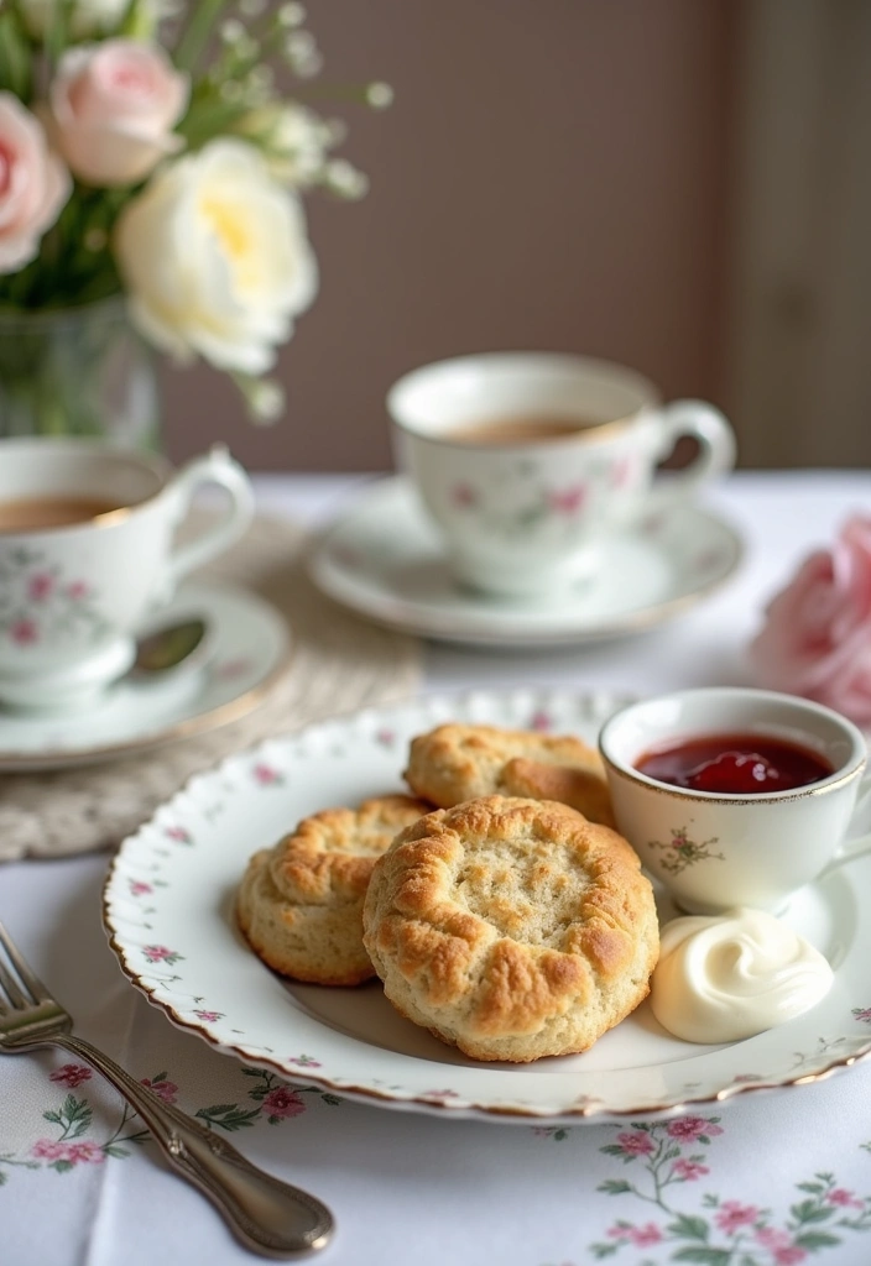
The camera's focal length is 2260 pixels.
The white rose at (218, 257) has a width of 7.3 cm.
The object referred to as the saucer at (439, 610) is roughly 14.1 cm long.
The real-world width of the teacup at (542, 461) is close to 8.0 cm.
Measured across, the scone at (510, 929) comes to 6.9 cm.
